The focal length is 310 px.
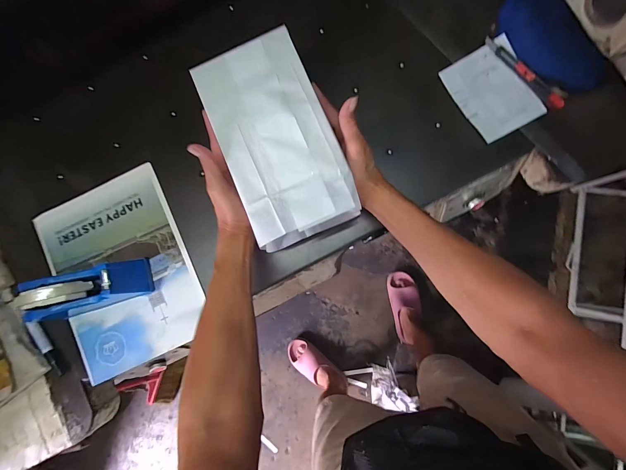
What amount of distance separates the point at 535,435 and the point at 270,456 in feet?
4.023

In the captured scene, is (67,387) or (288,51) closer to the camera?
(288,51)

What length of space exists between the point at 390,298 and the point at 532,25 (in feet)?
3.388

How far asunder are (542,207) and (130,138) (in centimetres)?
150.2

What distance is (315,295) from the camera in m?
1.372

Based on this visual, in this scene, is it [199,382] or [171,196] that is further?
[171,196]

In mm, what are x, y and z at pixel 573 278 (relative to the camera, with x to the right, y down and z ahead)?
(1059, 178, 1255)

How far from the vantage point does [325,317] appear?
1368 millimetres

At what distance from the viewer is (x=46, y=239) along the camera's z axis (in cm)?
53.3

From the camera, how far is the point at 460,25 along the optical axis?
1.636 feet

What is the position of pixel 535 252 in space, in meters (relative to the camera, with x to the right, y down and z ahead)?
(0.930, 0.075, 1.290)

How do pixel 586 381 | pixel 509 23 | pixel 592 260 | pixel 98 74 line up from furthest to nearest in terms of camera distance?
1. pixel 592 260
2. pixel 98 74
3. pixel 509 23
4. pixel 586 381

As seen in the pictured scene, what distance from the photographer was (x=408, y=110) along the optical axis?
50.1 centimetres

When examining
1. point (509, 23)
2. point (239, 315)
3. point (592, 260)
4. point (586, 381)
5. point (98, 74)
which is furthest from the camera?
point (592, 260)

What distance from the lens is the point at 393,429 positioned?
17.24 inches

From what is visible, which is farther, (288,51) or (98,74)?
(98,74)

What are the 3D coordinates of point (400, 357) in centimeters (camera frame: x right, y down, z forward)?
(37.0, 52.1, 130.9)

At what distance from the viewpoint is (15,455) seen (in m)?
0.513

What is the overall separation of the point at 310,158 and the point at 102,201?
1.274ft

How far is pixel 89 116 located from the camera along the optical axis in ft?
1.795

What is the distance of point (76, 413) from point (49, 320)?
0.533 ft

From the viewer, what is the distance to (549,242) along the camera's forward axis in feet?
4.268

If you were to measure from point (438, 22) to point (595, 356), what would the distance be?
0.512 meters
